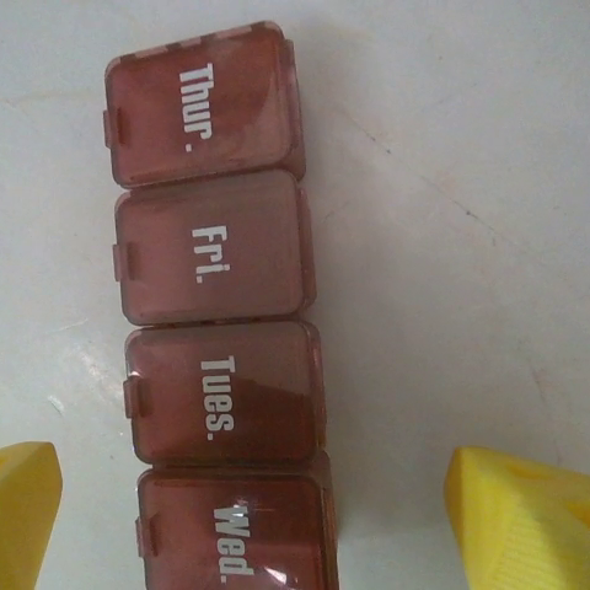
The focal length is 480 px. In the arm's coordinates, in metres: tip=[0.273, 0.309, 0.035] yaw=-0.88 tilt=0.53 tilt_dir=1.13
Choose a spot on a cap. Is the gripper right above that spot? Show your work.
Cap: pixel (205, 105)
Spot straight below the gripper: (255, 464)
Offset right in the picture ≈ -0.010 m
Offset up in the picture ≈ 0.072 m
Picture right, in the arm's axes = (cos(yaw), sin(yaw)) = (cos(-0.88), sin(-0.88)) = (0.637, -0.771)
Picture up, in the arm's axes = (-sin(yaw), cos(yaw)) = (0.771, 0.637)
Move = offset right × picture right + offset up × picture up = -0.010 × (0.637, -0.771) + 0.072 × (0.771, 0.637) = (0.049, 0.054) m
Goal = tip + move = (0.273, 0.309) + (0.049, 0.054) = (0.322, 0.363) m
Distance to move = √(0.049² + 0.054²) = 0.073 m
Lined up (within 0.02 m)? 0.073 ≥ 0.02, so no
